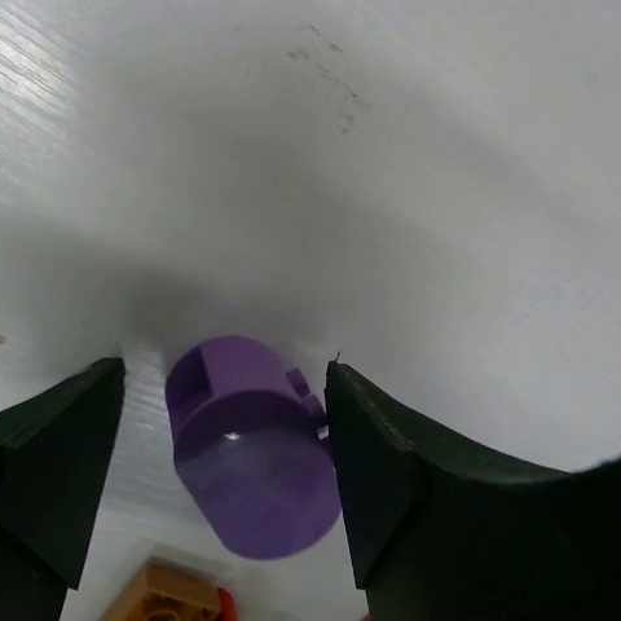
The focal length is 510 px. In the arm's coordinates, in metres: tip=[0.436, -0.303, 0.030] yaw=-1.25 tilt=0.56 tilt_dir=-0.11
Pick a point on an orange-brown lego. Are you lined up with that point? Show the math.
Orange-brown lego: at (159, 594)
Going straight down, the gripper lands at: (218, 371)
Gap right in the image: about -0.022 m
Gap up in the image: about -0.084 m
Image right, in the arm's axes = (cos(yaw), sin(yaw)) = (cos(-1.25), sin(-1.25)) = (0.315, -0.949)
Image up, in the arm's axes = (-sin(yaw), cos(yaw)) = (0.949, 0.315)
Move = gap right * image right + gap up * image up = -0.022 * (0.315, -0.949) + (-0.084) * (0.949, 0.315) = (-0.087, -0.006) m
Target = tip + move = (0.436, -0.303) + (-0.087, -0.006) = (0.349, -0.309) m
Length of the move = sqrt((-0.087)^2 + (-0.006)^2) = 0.087 m
Lined up (within 0.02 m)? 0.087 >= 0.02, so no
